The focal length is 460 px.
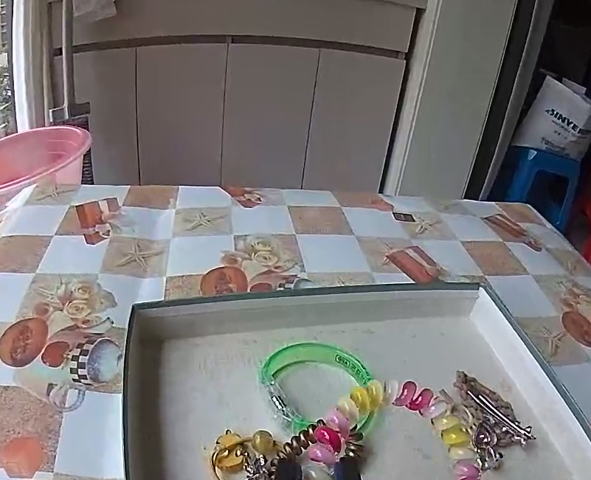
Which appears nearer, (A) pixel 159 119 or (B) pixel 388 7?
(B) pixel 388 7

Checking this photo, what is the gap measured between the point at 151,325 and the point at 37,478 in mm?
136

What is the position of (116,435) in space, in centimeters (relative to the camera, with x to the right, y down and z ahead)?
(-11.4, 11.5, 24.9)

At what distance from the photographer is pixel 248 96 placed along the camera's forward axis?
57.47 inches

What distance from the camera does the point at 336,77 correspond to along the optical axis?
4.758 ft

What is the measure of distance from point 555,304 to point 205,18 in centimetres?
127.9

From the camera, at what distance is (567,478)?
0.242 meters

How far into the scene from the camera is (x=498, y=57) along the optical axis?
1319 millimetres

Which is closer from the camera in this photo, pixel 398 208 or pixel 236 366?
pixel 236 366

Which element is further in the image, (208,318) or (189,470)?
(208,318)

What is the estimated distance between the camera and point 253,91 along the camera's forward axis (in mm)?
1451

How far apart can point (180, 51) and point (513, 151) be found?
1.219 m

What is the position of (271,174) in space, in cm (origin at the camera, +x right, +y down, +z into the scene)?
(-8.5, -23.9, 163.4)

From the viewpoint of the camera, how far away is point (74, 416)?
25.3 centimetres

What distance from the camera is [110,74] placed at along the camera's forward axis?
4.359 feet

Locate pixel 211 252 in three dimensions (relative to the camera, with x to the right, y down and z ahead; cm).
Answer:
(-8.0, 1.0, 43.2)

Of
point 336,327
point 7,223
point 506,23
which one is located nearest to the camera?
point 336,327

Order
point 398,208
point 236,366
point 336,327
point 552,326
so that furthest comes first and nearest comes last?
point 398,208 > point 552,326 > point 336,327 > point 236,366

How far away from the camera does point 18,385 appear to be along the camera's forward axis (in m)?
0.263

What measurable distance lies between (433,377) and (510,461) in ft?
0.284

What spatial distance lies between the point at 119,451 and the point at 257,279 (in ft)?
0.656

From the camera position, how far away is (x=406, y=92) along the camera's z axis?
4.831ft

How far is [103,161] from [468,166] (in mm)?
1266
